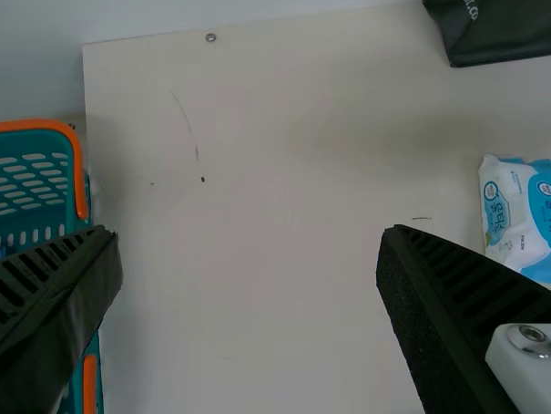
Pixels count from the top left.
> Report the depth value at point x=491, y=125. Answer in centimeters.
I'd say 44.9 centimeters.
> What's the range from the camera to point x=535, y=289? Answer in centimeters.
That's 8.0 centimeters.
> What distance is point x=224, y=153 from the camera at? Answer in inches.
Around 16.7 inches.
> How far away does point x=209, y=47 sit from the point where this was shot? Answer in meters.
Its depth is about 0.473 meters.
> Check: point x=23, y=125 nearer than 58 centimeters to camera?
yes
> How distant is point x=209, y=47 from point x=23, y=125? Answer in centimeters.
Approximately 24.1 centimeters.
